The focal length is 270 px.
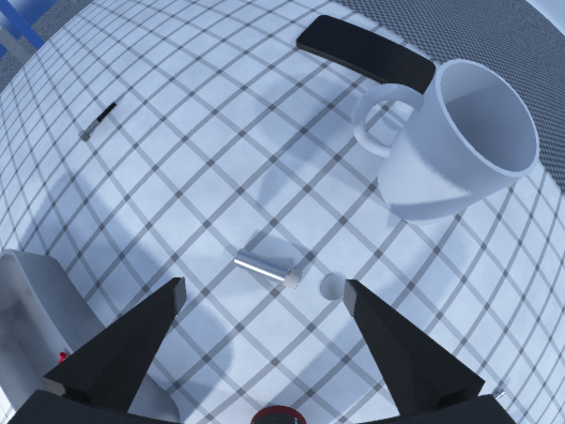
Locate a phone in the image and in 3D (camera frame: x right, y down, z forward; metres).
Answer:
(366, 53), at (0.092, -0.172, 0.252)

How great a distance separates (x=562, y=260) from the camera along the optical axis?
0.637 ft

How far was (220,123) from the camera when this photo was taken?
0.795ft

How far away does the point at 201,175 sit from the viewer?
0.753 feet

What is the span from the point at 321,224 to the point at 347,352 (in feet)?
0.342

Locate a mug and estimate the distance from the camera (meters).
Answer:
[437,149], 0.127 meters

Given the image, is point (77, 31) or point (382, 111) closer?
point (382, 111)

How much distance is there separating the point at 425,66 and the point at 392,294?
0.799 feet

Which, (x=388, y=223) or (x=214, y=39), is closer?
(x=388, y=223)

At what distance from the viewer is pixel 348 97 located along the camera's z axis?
0.246 metres

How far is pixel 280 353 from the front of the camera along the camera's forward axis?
190mm

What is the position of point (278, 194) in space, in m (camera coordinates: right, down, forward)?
(-0.003, -0.014, 0.223)

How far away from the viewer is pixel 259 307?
0.200 metres

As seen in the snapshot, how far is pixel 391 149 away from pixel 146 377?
0.891ft

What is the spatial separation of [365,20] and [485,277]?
0.322 meters

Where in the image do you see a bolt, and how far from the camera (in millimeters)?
(95, 123), 244 millimeters

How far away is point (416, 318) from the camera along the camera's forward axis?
0.193 meters

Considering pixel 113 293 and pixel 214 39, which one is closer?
pixel 113 293

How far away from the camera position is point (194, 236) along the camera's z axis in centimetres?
21.6

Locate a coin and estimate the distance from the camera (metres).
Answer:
[332, 287], 0.200 metres

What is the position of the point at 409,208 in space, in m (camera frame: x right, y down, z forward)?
(0.096, -0.003, 0.191)

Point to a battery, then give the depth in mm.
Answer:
(268, 269), 193 mm

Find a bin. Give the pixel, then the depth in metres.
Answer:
(32, 337), 0.188 metres
